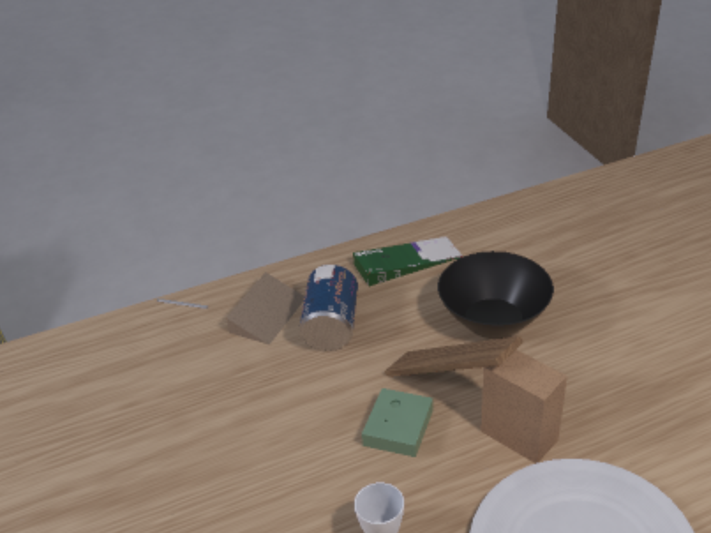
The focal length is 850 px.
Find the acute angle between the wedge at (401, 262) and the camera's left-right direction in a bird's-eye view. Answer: about 22 deg
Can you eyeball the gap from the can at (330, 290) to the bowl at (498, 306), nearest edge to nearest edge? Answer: about 12 centimeters
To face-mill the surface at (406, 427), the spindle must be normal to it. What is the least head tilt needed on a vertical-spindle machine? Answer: about 0 deg
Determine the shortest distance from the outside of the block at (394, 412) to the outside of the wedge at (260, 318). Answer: about 20 centimeters
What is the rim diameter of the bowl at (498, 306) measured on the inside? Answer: about 16 centimeters
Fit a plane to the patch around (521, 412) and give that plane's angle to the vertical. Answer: about 0 deg
